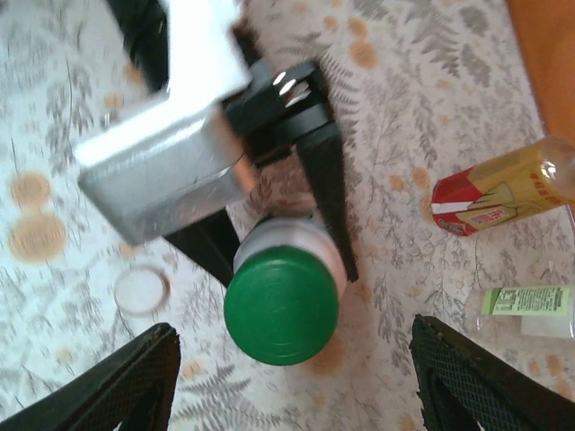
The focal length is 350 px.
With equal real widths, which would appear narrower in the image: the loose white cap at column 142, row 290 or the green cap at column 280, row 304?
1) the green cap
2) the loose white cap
2)
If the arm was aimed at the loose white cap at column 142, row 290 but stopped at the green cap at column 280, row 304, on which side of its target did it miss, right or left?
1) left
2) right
2)
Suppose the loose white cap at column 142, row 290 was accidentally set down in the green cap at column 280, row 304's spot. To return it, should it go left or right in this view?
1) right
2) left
2)
